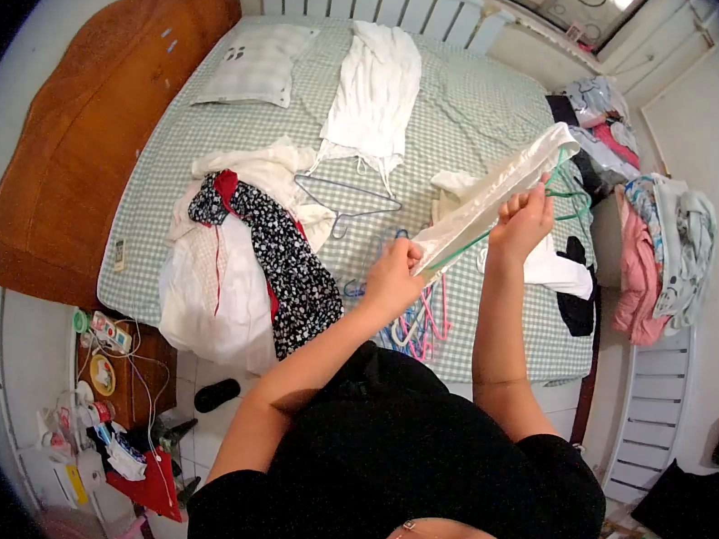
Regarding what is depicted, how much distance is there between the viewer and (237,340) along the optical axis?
2.574ft

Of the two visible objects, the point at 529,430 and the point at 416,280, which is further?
the point at 416,280

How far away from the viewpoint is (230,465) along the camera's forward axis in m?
0.21

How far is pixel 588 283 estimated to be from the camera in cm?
92.8

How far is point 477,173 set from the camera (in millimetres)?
996

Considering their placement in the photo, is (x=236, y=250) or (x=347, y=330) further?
(x=236, y=250)

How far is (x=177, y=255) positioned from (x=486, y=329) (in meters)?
0.88

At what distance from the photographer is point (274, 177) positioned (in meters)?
0.85

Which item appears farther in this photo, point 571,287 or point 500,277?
point 571,287

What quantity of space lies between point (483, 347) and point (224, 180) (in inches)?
32.13

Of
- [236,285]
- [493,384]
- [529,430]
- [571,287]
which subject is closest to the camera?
[529,430]

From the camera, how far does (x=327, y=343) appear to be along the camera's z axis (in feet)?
1.18

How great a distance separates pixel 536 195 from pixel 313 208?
0.70 meters

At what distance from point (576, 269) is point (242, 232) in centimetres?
127.6

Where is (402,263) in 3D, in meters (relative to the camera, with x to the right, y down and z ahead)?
(0.059, -0.008, 0.378)

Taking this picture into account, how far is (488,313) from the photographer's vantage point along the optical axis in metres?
0.35

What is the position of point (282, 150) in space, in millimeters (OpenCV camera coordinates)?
(-276, -415, 894)

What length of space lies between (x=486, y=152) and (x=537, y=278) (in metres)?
0.57

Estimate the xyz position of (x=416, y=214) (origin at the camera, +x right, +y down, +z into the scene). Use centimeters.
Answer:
(19.6, -19.2, 95.1)

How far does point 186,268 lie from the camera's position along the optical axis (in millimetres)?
757

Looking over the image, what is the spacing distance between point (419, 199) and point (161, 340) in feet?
4.80

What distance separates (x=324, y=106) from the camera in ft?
3.32

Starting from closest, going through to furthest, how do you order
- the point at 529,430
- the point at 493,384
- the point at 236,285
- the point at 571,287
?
1. the point at 529,430
2. the point at 493,384
3. the point at 236,285
4. the point at 571,287
